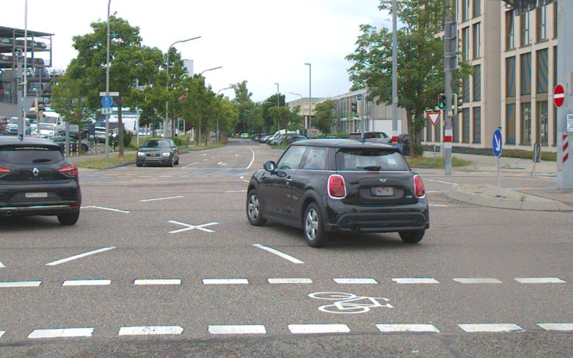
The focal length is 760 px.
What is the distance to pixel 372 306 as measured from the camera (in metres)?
6.98

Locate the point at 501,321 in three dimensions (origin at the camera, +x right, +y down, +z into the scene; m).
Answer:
(1.81, 1.14, 6.52)

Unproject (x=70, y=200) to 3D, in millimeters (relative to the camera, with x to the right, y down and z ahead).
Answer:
(-3314, 311, 11696)

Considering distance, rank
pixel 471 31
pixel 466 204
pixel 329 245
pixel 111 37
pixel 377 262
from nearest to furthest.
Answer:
pixel 377 262
pixel 329 245
pixel 466 204
pixel 111 37
pixel 471 31

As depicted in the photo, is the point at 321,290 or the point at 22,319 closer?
the point at 22,319

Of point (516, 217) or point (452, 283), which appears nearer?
point (452, 283)

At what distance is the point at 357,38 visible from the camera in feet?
148

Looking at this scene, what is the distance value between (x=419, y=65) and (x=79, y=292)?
125 ft

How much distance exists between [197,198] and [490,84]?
172 feet

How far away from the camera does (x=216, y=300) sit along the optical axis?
7092 mm

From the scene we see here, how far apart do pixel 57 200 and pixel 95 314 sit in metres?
5.46

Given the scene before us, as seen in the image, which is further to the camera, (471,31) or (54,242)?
(471,31)

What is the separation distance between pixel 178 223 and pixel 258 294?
5637 millimetres

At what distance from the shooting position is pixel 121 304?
6.90 meters

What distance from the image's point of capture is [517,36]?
58.1m

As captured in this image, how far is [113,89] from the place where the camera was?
145 feet

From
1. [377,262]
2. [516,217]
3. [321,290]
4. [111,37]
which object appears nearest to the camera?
[321,290]

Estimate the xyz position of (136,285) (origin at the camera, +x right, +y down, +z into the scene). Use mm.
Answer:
(-1522, 1032, 7791)

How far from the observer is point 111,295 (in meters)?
7.33

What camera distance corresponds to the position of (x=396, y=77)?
43260 millimetres

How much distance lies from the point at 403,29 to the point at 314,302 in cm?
4069

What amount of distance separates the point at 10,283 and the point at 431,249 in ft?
17.6

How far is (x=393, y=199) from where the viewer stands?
10091 millimetres
